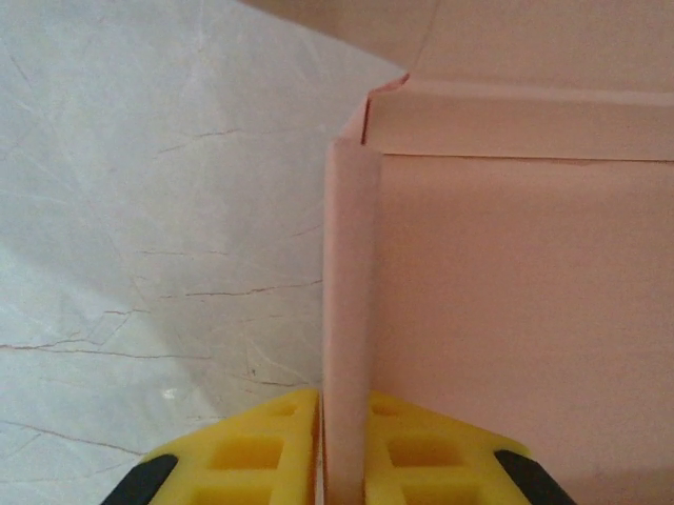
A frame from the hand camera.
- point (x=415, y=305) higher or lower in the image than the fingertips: higher
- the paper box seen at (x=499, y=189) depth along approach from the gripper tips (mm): 19
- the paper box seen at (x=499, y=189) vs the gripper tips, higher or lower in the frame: higher
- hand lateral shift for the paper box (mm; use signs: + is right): 36
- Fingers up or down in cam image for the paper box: up
